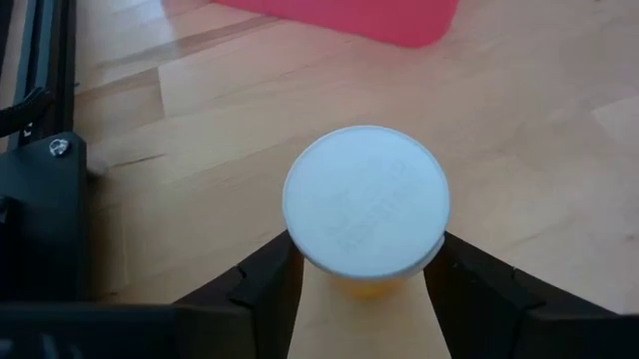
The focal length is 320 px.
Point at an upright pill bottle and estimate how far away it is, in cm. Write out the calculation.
Position in the image: (364, 203)
Endpoints: (309, 146), (426, 263)
Size in pixels = √((426 - 309)² + (263 - 146)²) = 165 px
Real size ≈ 4.2 cm
Depth = focal length · real size / size in pixels = 320 · 4.2 / 165 = 8.1 cm
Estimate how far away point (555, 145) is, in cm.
15.6
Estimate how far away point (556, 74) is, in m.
0.17
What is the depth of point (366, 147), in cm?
8.7
